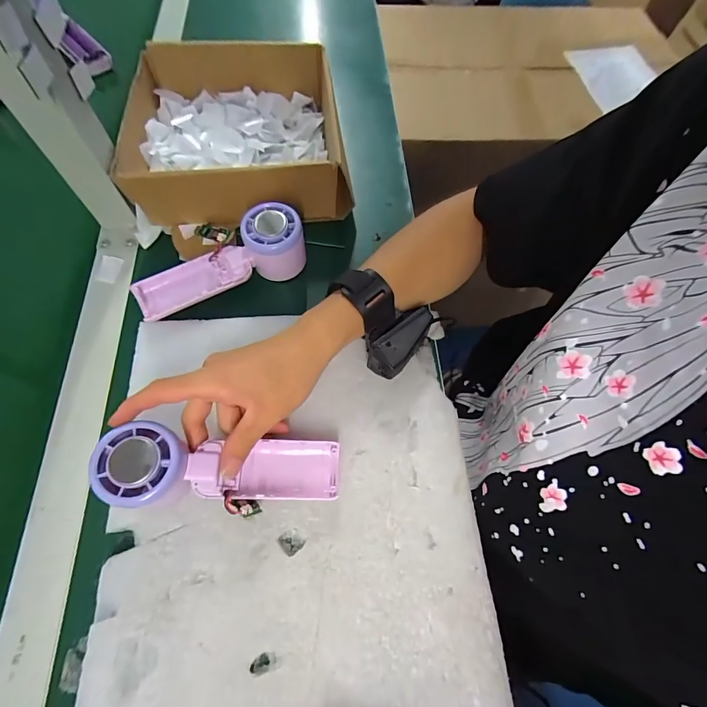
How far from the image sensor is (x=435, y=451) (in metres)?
0.32

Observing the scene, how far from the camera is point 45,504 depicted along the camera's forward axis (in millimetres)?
289

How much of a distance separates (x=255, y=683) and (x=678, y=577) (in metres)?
0.26

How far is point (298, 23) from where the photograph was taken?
855 millimetres

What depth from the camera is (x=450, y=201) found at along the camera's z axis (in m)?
0.36

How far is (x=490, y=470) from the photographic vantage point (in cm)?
30.0

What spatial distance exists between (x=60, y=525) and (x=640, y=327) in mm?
414

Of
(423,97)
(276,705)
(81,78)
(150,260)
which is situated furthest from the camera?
(423,97)

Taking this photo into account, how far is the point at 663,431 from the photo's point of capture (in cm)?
18.9

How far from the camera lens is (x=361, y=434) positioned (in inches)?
12.53

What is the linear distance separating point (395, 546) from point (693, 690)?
16.8 cm

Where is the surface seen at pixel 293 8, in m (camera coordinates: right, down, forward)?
(-0.132, -0.760, 0.825)

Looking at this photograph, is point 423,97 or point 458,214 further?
point 423,97

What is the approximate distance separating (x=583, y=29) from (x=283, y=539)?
1.05m

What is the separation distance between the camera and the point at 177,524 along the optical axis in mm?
283

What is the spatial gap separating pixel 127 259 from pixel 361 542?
35.5 cm

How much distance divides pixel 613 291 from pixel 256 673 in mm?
333

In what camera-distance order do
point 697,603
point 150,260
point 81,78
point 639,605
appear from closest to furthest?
point 697,603 → point 639,605 → point 81,78 → point 150,260

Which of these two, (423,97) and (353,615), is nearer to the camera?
(353,615)

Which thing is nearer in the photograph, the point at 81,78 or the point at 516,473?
the point at 516,473

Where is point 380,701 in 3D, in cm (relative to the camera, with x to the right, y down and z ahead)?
(1.8, 23.1, 24.8)

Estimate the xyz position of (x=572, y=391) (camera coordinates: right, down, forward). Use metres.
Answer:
(0.137, 0.024, 0.234)

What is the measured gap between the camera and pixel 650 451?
19.4cm
